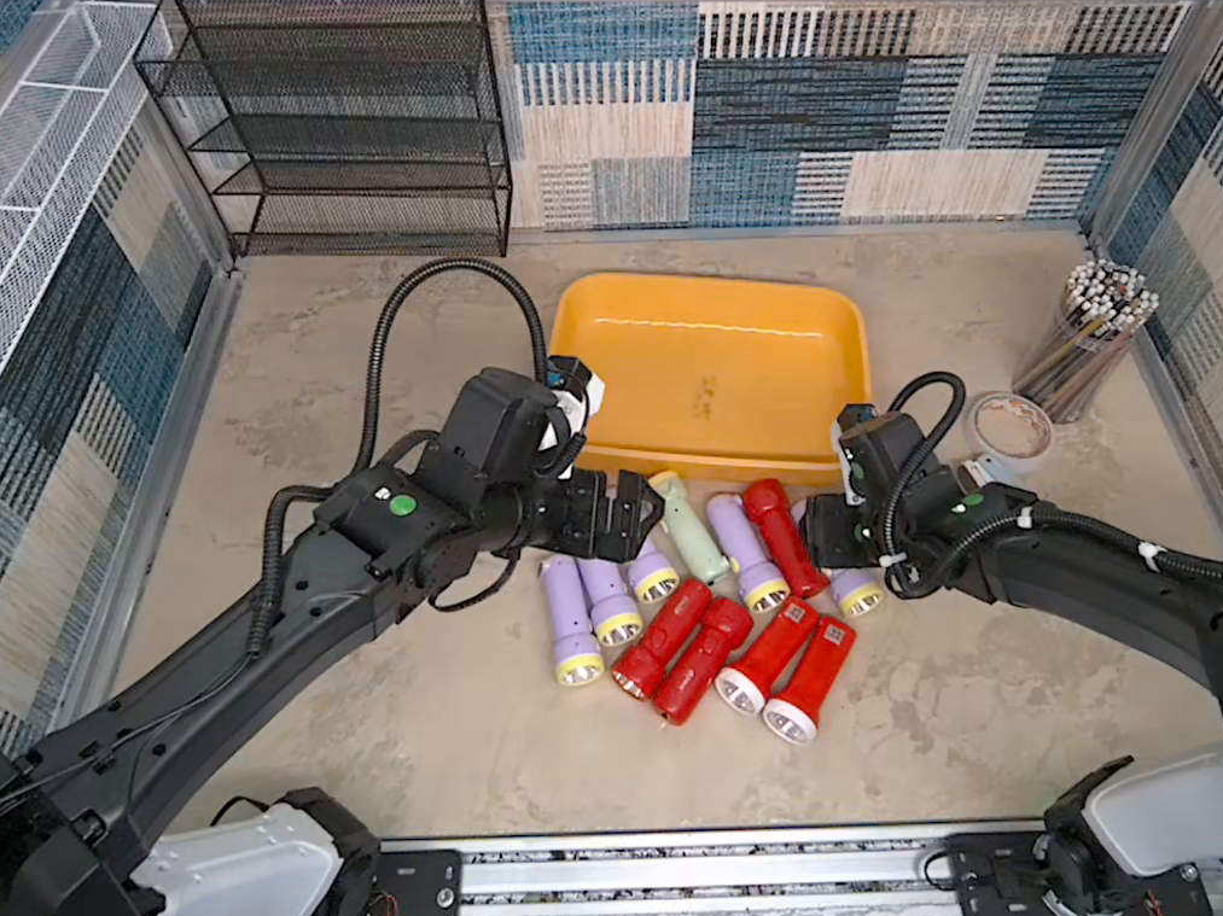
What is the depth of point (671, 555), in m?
0.922
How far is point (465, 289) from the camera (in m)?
1.181
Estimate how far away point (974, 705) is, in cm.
84.7
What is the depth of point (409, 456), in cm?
60.7
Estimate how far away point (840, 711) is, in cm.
84.2
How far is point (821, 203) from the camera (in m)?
1.243
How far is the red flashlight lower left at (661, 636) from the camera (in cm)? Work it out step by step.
Real span ≈ 12.3 cm
Endpoints: (626, 691), (696, 581)
Apparent span = √((696 - 626)² + (691 - 581)²) = 130 px
Focal length ≈ 920 px
Depth = focal length · real span / apparent span = 920 · 12.3 / 130 = 87.0 cm
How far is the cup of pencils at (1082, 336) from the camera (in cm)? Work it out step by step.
Real span ≈ 18.5 cm
Endpoints: (1034, 407), (1129, 265)
Apparent span = √((1129 - 1034)² + (407 - 265)²) = 171 px
Depth = focal length · real span / apparent span = 920 · 18.5 / 171 = 99.5 cm
